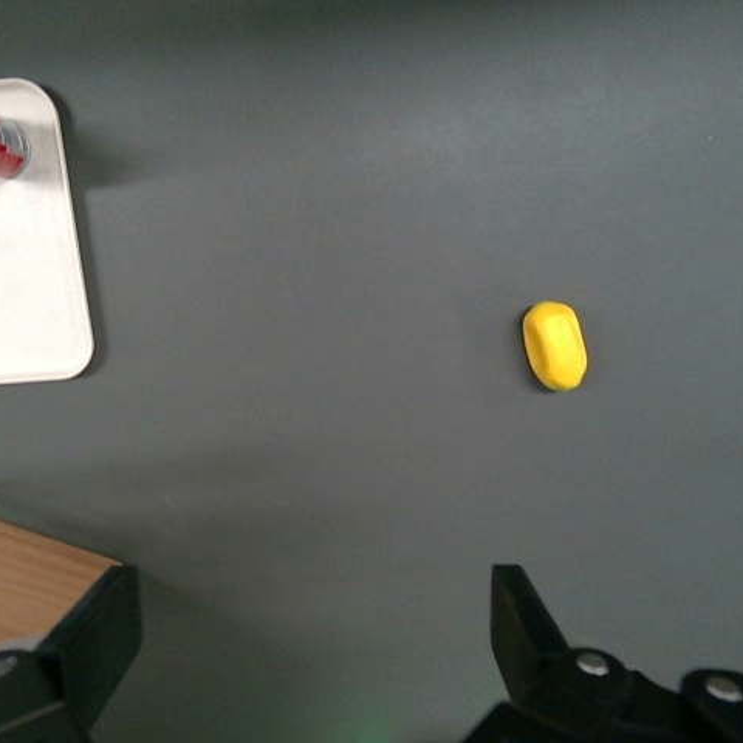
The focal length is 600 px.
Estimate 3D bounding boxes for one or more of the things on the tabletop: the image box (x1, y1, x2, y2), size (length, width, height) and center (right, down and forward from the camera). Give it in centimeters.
- yellow object: [523, 302, 587, 392]; [7.7, 4.4, 4.6]; [16.0, -2.4, 53.8] cm

